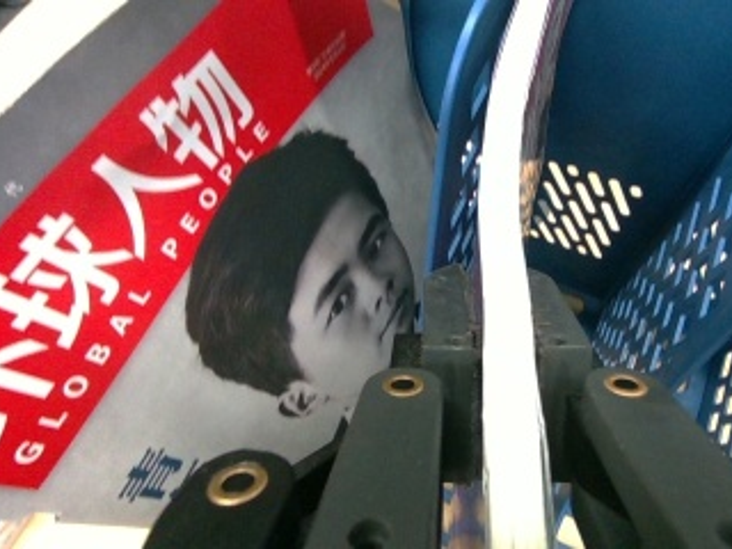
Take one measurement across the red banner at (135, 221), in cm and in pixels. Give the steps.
Real span ≈ 4.4 cm
Edges: (59, 165), (188, 260)
Span in pixels = √((188 - 59)² + (260 - 165)²) = 160 px
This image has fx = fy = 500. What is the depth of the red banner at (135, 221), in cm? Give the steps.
Distance = focal length · real span / span in pixels = 500 · 4.4 / 160 = 13.8 cm
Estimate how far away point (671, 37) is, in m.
0.166
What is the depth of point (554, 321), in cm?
8.3
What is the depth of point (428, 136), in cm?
25.9
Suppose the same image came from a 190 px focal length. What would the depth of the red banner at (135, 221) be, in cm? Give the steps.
Distance = focal length · real span / span in pixels = 190 · 4.4 / 160 = 5.2 cm
